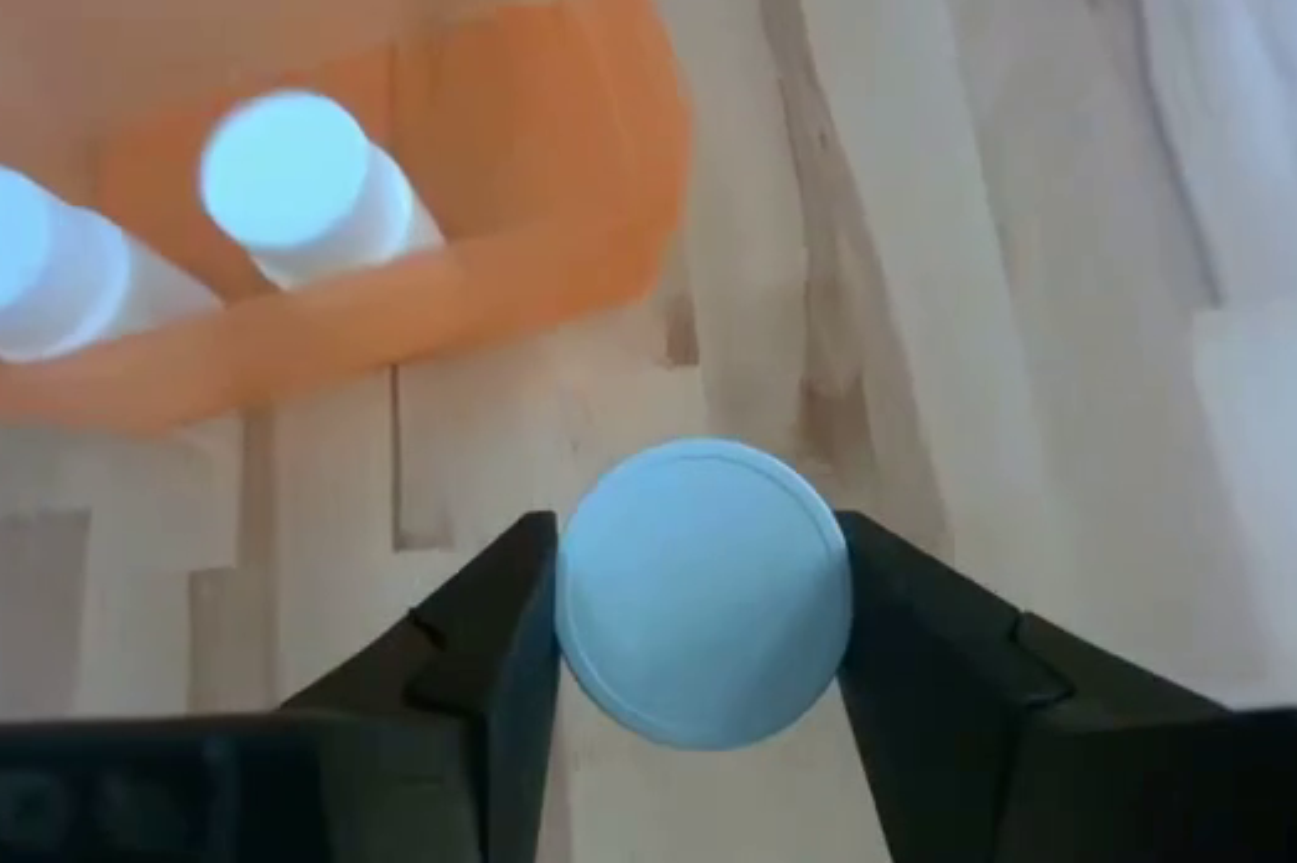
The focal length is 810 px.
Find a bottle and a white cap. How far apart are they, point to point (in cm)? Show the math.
Bottle: at (308, 197), depth ≈ 16.2 cm
White cap: at (700, 584), depth ≈ 9.5 cm
Gap in the image plane ≈ 9.8 cm
Depth gap = 16.2 − 9.5 = 6.7 cm
Straight-line distance = √(gap in the image plane² + depth gap²) = √(9.8² + 6.7²) = 11.9 cm
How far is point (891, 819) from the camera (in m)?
0.085
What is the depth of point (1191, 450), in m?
0.212
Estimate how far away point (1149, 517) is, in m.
0.208
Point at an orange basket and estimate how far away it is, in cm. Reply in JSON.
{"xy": [68, 78], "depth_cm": 23.9}
